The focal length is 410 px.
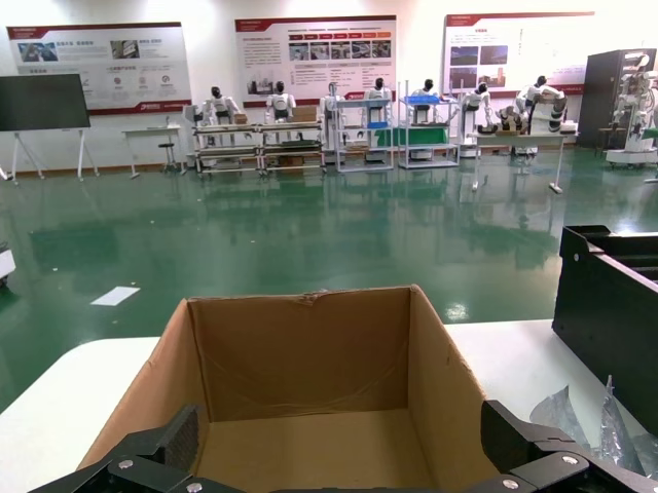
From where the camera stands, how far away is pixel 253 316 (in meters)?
0.42

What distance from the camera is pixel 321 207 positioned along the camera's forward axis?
4.37 m

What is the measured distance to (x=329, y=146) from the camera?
6303mm

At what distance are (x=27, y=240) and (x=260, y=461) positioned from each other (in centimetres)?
421.5

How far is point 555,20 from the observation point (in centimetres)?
623.0

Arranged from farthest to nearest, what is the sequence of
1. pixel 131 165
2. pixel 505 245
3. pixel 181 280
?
pixel 131 165 > pixel 505 245 > pixel 181 280

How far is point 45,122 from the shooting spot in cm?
560.3

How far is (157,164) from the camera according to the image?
6593 millimetres

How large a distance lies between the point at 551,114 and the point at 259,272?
3.34 metres

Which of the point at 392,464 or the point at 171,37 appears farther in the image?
the point at 171,37

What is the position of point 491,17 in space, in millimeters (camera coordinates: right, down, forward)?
(2559, -3506, 6170)

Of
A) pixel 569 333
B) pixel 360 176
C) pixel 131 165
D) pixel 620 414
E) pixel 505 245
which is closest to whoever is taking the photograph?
pixel 620 414

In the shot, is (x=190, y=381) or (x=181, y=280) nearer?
(x=190, y=381)

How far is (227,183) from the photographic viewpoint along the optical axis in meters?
5.79

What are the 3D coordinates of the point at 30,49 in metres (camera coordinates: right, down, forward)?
(-4.309, -2.840, 5.812)

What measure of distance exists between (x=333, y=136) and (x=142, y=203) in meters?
2.94

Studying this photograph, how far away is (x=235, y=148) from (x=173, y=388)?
6.15 metres

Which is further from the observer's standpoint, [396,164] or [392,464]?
[396,164]

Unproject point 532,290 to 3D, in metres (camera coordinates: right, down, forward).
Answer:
(1.248, 0.276, 2.434)

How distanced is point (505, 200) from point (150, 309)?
365.6 centimetres

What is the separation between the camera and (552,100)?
159.60 inches

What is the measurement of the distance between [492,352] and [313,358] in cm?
28.0

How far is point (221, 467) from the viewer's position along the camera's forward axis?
399 mm
